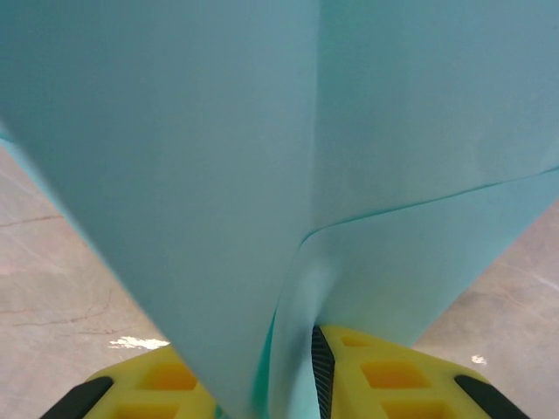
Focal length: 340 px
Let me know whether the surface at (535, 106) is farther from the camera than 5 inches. nope
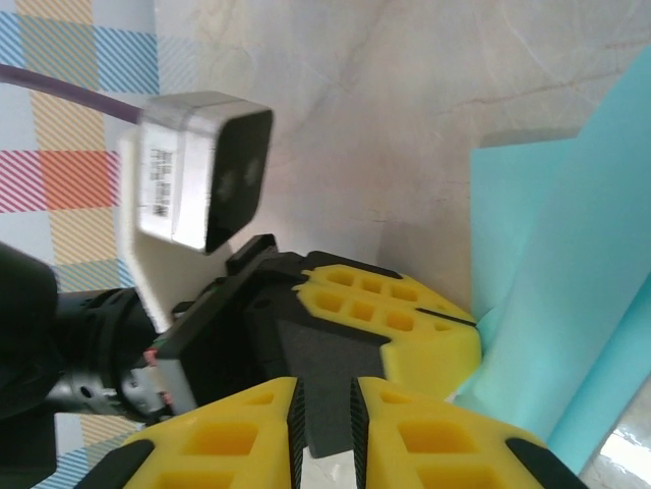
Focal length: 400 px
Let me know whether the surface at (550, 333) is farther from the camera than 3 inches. yep
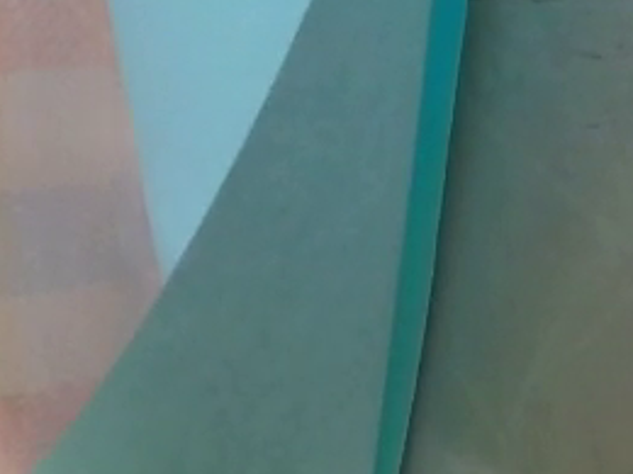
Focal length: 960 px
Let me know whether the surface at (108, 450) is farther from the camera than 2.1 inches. yep
